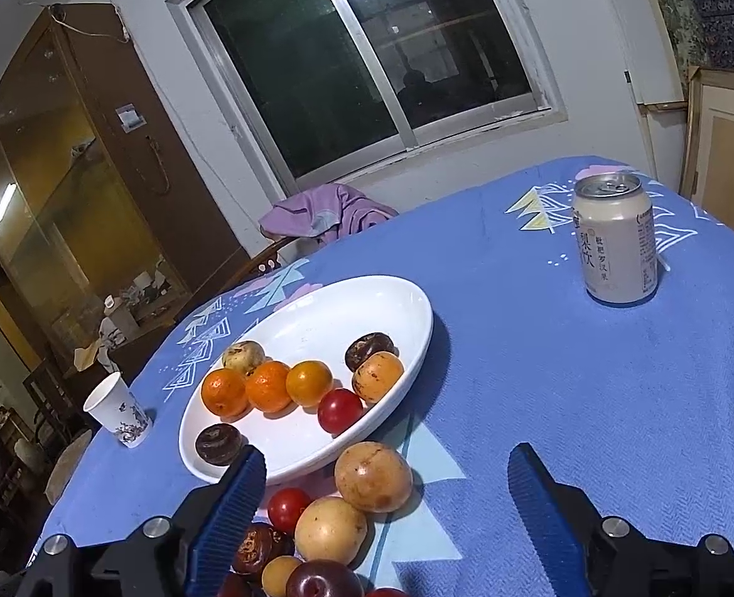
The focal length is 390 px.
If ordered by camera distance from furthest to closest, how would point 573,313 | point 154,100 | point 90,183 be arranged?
1. point 154,100
2. point 90,183
3. point 573,313

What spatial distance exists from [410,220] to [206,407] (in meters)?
0.402

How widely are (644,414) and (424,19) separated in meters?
1.496

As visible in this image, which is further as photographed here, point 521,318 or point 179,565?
point 521,318

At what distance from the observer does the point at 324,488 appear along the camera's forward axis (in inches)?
9.34

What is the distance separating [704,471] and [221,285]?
1.471 metres

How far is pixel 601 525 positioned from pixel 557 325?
23.1cm

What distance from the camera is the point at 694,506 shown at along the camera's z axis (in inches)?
4.37

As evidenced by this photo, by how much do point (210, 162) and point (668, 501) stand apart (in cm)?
167.6

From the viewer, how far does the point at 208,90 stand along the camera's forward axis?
1.287 meters

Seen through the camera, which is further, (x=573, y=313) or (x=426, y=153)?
(x=426, y=153)

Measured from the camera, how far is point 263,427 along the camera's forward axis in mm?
313

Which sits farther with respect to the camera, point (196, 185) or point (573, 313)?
point (196, 185)

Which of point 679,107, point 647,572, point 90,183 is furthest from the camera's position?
point 90,183

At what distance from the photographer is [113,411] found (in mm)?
393

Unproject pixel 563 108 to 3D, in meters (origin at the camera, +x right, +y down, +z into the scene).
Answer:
(0.671, -0.697, 1.123)

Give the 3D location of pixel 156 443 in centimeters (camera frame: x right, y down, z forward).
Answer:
(-26.0, 16.6, 39.7)

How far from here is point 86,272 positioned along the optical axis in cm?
141.8

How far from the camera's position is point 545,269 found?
33.8 cm

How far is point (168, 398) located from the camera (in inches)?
19.27

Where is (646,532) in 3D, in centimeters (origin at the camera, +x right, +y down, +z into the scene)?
(12.8, 10.3, 11.8)

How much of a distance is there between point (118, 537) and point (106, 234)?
4.536 ft

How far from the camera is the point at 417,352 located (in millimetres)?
258
